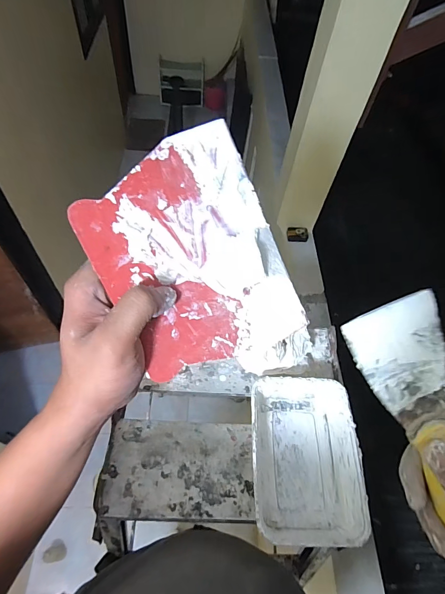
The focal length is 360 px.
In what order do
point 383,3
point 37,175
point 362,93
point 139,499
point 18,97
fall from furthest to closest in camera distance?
point 37,175 > point 18,97 > point 362,93 > point 383,3 > point 139,499

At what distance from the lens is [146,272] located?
25.2cm

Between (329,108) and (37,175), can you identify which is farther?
(37,175)

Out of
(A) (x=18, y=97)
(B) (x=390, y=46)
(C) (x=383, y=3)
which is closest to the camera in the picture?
(C) (x=383, y=3)

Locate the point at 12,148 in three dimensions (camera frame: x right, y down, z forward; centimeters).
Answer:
(-100.3, -70.7, 170.0)

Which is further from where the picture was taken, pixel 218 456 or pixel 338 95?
pixel 338 95

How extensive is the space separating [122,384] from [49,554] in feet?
7.725

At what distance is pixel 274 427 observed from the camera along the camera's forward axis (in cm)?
45.1

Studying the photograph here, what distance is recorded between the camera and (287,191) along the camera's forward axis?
157.1cm

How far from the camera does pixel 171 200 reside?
25.4 cm

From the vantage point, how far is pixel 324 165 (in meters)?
1.426

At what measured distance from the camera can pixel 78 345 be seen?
0.743 feet

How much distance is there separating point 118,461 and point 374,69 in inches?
51.55

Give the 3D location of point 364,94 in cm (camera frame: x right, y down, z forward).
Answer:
(47.7, -67.9, 119.7)

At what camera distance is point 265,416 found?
457 mm

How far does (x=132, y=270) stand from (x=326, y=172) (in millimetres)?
1388

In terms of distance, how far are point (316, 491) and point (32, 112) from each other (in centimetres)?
227.6

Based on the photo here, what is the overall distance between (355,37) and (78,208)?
119.8 cm

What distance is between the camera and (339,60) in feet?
3.686

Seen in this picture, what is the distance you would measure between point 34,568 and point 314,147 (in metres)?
2.510

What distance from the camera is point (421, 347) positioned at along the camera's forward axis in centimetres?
24.1

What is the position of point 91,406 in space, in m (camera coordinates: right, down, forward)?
(-0.087, 0.072, 0.237)

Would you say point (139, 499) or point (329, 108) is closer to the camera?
point (139, 499)
